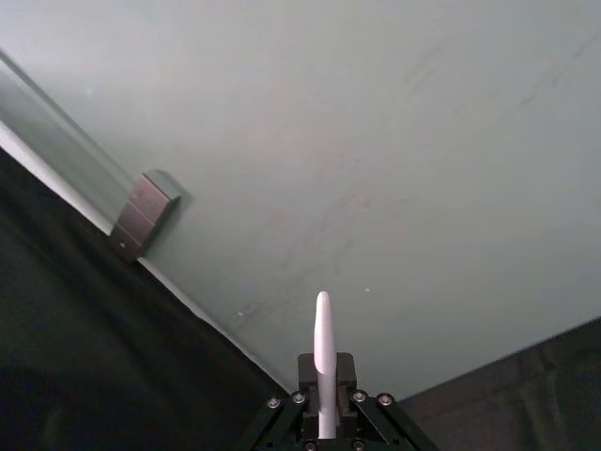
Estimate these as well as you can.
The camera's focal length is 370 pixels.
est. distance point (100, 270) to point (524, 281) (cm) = 95.9
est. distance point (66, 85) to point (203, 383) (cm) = 78.8
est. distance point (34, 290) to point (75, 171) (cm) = 30.6
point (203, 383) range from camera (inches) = 37.4
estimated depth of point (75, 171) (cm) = 93.7
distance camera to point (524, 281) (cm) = 65.9
